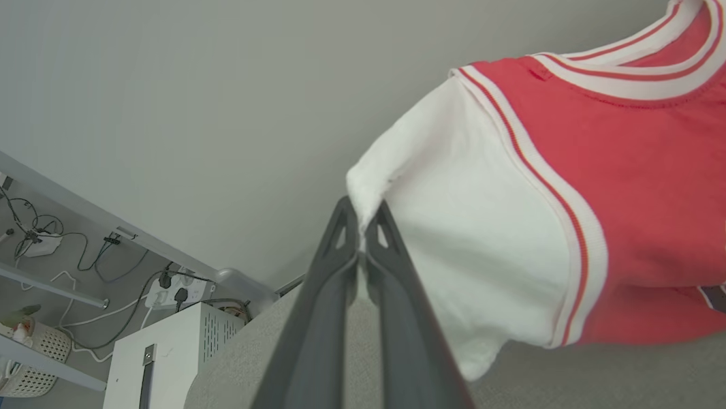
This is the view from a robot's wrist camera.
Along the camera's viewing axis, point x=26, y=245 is 1.478 metres out.
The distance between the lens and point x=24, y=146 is 0.354 metres.
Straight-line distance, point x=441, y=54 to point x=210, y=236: 0.485 metres.
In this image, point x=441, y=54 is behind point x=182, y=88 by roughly 0.111 metres.
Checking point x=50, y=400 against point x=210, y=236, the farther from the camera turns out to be point x=50, y=400.
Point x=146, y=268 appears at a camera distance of 1.113 metres.
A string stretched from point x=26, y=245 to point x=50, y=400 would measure 0.957 metres.
